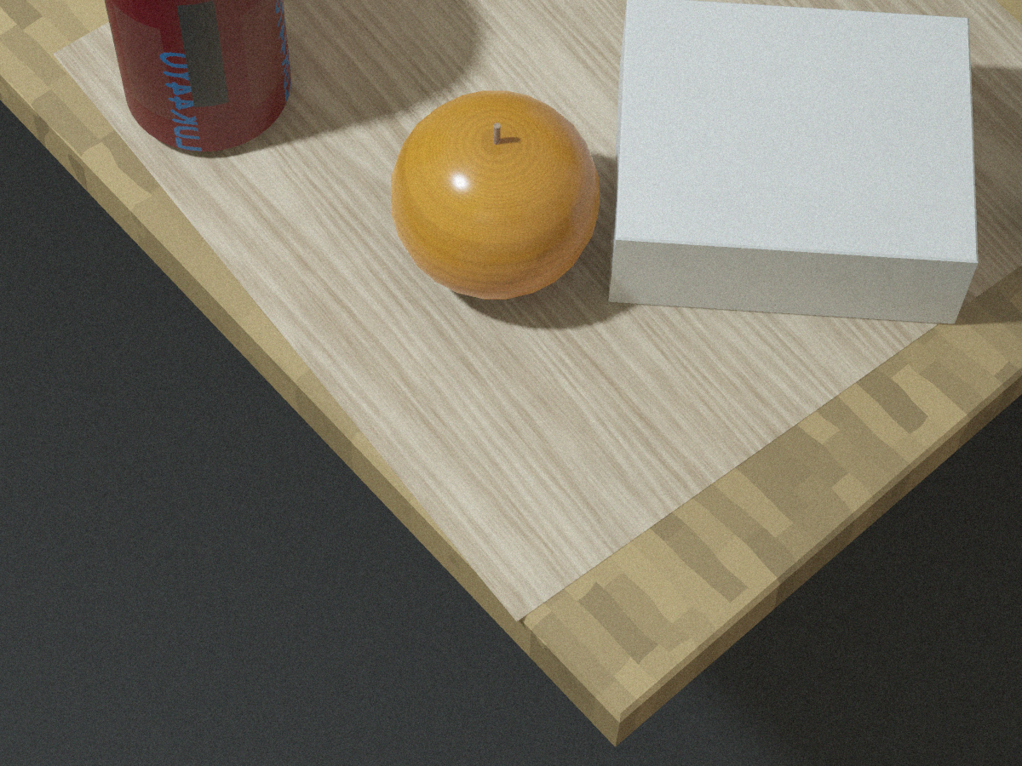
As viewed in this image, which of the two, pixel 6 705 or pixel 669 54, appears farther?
pixel 6 705

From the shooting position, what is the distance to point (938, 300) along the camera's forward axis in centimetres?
86.7

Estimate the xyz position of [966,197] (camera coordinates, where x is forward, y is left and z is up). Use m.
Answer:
(0.853, -0.167, 0.068)

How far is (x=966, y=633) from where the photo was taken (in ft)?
5.04

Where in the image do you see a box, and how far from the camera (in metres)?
(794, 161), 0.859 metres

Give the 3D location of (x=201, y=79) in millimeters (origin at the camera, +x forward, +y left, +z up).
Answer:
(862, 115, 113)

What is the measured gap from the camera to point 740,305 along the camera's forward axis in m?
0.88

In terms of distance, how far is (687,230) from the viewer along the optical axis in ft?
2.77

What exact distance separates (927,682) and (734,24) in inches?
29.06

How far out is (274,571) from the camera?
1.55 metres

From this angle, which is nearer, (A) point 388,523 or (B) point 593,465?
(B) point 593,465

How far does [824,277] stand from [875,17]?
4.30 inches

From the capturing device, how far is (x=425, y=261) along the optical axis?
848 mm

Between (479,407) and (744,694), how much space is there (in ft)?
2.29

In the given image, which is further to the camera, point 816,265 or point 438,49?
point 438,49

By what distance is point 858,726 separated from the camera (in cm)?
150.4

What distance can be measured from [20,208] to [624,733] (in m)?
0.97

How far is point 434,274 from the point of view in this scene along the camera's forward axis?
2.792 feet
